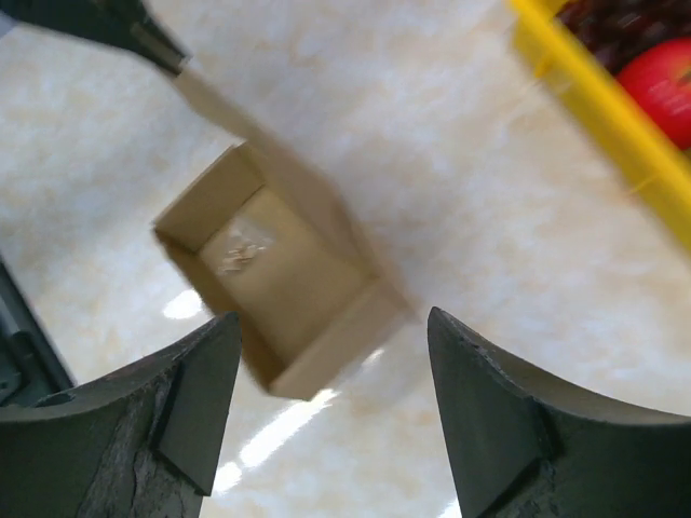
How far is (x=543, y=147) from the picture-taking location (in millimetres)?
356

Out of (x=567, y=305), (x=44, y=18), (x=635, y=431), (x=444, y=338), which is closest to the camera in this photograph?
(x=635, y=431)

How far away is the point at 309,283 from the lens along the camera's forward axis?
337 millimetres

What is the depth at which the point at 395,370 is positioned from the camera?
1.074 ft

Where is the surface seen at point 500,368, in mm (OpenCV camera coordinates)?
(34, 24, 94)

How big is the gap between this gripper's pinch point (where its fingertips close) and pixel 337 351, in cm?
14.9

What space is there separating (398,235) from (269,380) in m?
0.161

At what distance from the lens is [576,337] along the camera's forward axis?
31.7 centimetres

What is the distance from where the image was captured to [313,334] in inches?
12.67

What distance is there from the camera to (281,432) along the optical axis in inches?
12.88

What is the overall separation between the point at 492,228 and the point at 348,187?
126 millimetres

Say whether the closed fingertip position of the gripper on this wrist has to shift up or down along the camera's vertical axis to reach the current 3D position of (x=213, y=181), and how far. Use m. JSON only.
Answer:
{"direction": "up", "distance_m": 0.085}

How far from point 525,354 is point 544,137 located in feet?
0.601

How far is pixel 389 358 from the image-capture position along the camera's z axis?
12.99 inches

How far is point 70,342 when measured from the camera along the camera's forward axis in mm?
366

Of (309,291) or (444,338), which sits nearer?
(444,338)

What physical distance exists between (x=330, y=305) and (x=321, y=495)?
141 mm

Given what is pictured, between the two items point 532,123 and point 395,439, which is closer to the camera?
point 395,439

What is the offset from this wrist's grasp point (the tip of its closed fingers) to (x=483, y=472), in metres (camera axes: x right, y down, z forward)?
(0.034, 0.025, -0.058)

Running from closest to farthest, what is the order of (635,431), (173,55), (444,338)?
(635,431)
(444,338)
(173,55)

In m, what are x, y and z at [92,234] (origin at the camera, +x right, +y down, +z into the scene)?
(-0.235, -0.026, 0.389)

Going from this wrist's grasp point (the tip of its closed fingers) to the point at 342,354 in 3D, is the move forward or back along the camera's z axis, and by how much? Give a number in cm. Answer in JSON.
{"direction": "forward", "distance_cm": 15.3}

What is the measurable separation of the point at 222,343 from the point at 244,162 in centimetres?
25.2

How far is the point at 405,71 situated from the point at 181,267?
263mm

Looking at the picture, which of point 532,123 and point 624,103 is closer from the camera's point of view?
point 624,103

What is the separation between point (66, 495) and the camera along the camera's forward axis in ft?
0.184

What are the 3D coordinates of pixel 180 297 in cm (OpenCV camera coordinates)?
(-14.2, 3.0, 36.4)
